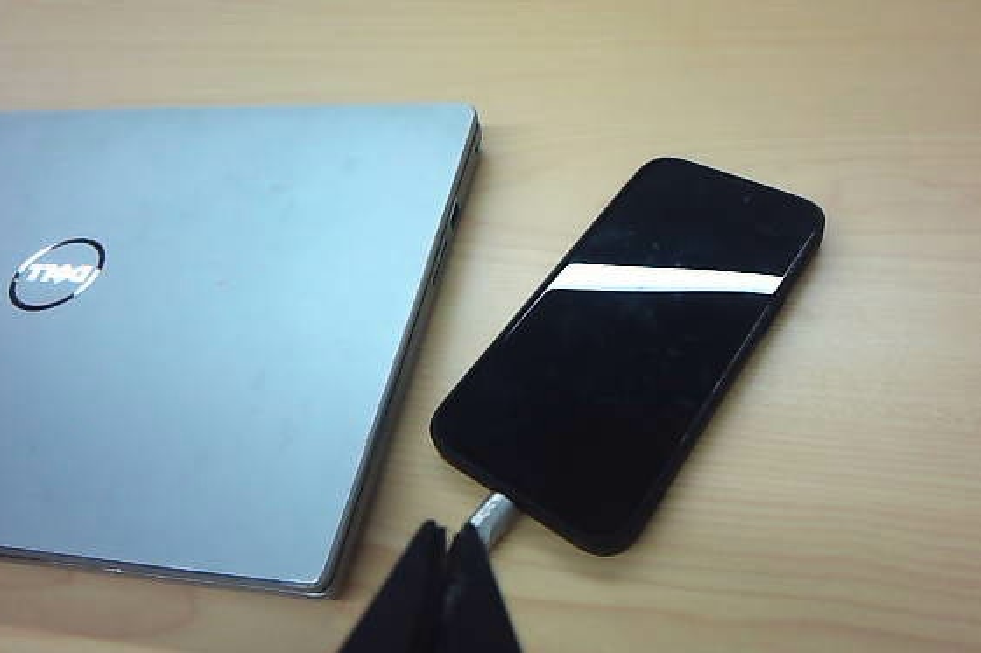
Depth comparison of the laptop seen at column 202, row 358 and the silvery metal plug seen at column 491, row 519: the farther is the laptop.
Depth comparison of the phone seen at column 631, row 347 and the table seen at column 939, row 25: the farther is the table.
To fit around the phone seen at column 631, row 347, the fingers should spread 8.0 centimetres.
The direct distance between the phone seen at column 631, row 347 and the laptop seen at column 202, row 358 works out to 15.8 centimetres.
